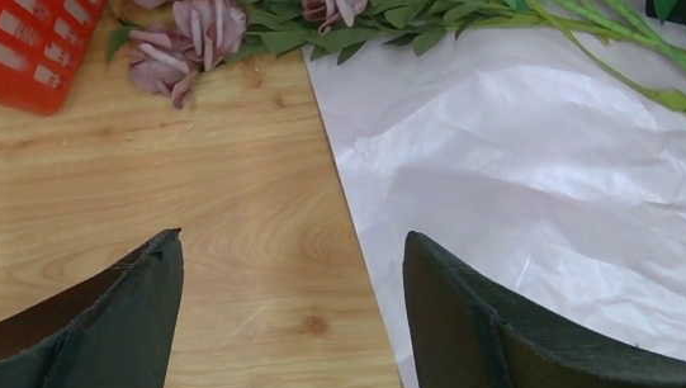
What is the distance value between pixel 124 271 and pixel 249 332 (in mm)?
236

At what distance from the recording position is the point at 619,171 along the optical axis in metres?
0.352

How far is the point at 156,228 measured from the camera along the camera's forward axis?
1.102ft

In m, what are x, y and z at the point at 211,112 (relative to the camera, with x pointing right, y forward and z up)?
(-0.085, 0.346, 0.053)

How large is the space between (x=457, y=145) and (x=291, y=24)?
12.7cm

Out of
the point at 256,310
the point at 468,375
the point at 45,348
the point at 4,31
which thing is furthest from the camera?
the point at 256,310

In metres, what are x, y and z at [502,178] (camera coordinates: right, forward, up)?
(0.098, 0.350, 0.010)

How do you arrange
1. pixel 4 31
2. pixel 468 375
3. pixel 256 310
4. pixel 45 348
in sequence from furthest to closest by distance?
pixel 256 310
pixel 4 31
pixel 468 375
pixel 45 348

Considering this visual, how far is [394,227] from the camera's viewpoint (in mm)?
343

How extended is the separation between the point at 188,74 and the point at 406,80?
0.446ft

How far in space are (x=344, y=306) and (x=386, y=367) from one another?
0.043 metres

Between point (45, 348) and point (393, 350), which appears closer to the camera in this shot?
point (45, 348)

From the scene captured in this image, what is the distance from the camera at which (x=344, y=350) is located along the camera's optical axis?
334 mm

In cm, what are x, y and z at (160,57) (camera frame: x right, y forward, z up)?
(-10.4, 30.2, 7.7)

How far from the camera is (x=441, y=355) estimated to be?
113 millimetres

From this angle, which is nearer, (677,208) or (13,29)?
(13,29)

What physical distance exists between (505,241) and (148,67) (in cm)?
23.9

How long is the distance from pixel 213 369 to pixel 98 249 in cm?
10.4

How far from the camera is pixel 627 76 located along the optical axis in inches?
14.12

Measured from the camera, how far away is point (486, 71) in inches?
13.95

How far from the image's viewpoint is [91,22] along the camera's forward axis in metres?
0.330

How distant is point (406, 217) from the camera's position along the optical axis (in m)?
0.344

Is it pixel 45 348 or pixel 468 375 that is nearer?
pixel 45 348
